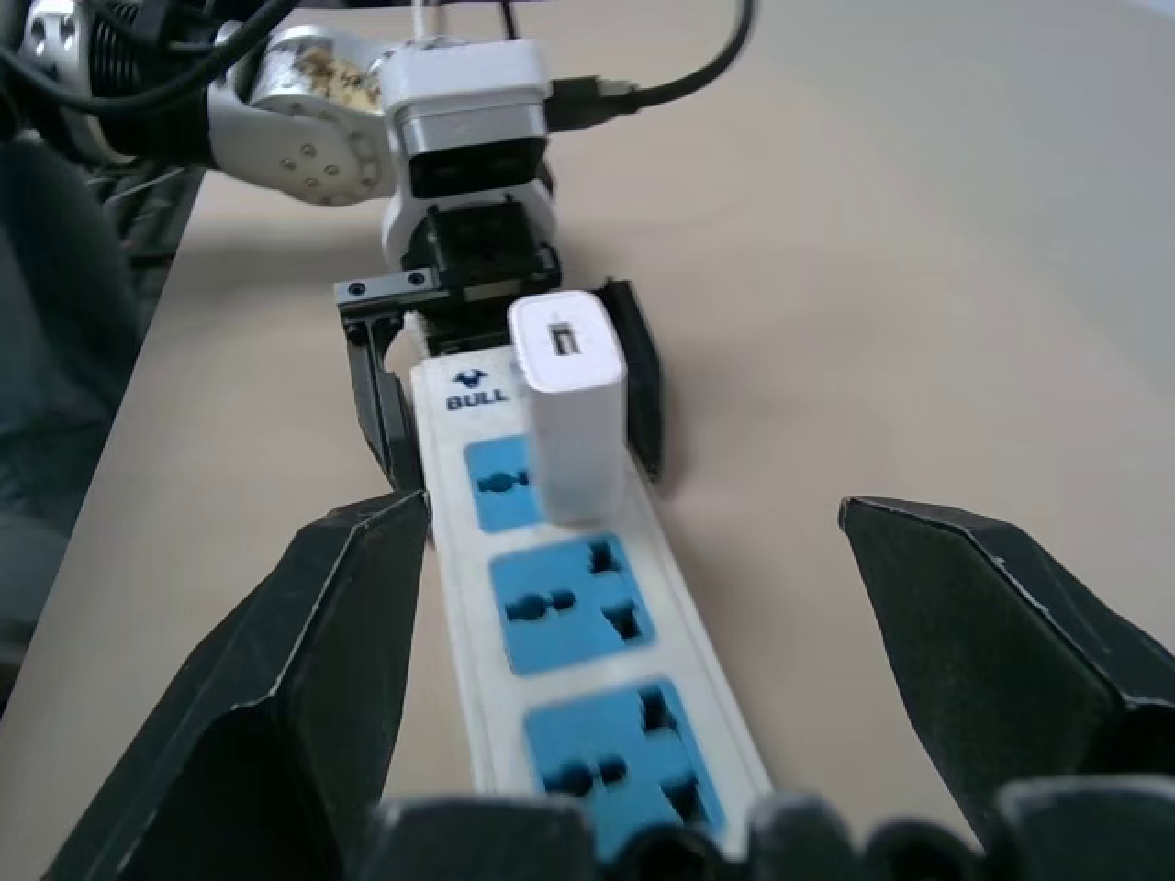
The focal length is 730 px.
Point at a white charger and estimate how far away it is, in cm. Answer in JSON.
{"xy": [570, 356], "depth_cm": 17.5}
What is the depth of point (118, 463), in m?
0.25
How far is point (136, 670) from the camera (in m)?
0.20
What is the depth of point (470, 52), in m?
0.20
